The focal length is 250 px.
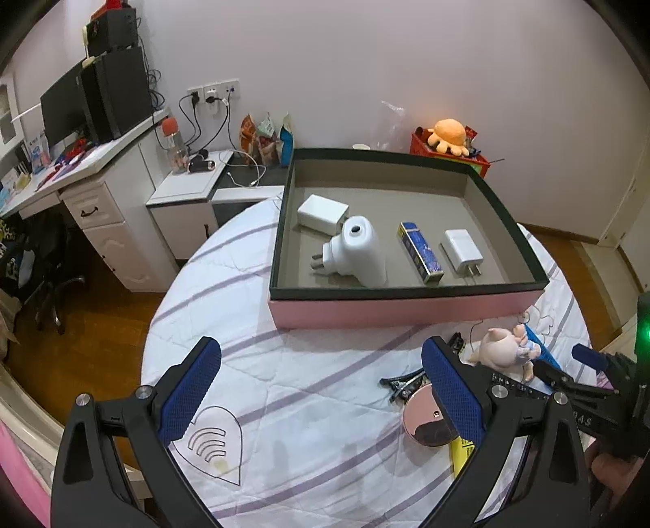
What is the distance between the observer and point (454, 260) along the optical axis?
0.832 feet

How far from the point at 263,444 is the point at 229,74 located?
1.185 meters

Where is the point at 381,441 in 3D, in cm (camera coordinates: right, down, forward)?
(4.8, 13.3, 15.4)

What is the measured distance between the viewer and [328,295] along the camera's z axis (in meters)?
0.180

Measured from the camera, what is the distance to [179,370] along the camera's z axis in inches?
3.05

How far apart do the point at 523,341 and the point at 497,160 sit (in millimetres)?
1347

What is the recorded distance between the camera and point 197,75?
754 mm

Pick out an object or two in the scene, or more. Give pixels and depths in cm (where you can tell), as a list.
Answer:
- white plug adapter (360, 254): 20.9 cm
- monitor (62, 105)
- black hair clip (402, 384): 17.8 cm
- small blue box (421, 252): 25.2 cm

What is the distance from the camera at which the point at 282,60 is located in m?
0.745

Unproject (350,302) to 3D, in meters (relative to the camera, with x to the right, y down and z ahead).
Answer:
(0.023, 0.026, 0.186)

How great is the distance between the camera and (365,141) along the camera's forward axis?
103.5 cm

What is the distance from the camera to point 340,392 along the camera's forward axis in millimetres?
181

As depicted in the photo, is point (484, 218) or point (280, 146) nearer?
point (484, 218)

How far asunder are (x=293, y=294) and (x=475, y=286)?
14.9cm

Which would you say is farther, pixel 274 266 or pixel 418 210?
pixel 418 210

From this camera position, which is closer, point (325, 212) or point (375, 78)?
point (325, 212)

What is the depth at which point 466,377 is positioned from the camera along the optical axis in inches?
2.83

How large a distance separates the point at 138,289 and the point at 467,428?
4.525 ft
